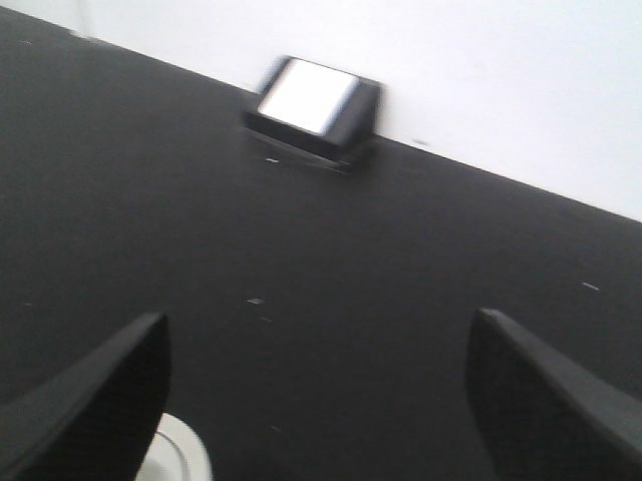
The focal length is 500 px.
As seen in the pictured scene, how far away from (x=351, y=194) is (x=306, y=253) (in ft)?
0.342

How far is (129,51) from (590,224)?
704mm

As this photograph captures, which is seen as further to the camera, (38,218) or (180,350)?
(38,218)

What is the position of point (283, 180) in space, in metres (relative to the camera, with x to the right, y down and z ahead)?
(-0.040, -0.046, 0.540)

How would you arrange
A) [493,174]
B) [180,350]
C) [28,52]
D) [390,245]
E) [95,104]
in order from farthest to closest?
1. [28,52]
2. [95,104]
3. [493,174]
4. [390,245]
5. [180,350]

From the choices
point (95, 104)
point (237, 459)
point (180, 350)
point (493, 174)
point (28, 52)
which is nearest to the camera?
point (237, 459)

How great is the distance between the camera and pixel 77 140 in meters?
0.578

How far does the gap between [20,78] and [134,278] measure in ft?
1.473

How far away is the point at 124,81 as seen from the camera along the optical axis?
0.707 m

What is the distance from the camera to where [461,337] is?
385mm

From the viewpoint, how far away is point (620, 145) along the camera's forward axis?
48.6 cm

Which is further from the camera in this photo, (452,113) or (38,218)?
(452,113)

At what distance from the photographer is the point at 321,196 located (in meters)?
0.521

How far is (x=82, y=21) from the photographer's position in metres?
0.809

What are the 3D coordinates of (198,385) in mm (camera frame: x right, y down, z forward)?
(-83, 112, 341)

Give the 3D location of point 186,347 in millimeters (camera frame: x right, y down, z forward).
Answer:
(-98, 92, 365)

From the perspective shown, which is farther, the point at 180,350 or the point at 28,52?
the point at 28,52

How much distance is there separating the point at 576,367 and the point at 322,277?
0.340 metres

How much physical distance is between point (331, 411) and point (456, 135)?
0.368 metres

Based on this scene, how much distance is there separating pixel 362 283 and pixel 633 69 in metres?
0.309

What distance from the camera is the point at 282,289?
0.415 m

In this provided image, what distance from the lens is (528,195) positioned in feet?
1.772

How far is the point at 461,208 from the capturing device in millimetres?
516
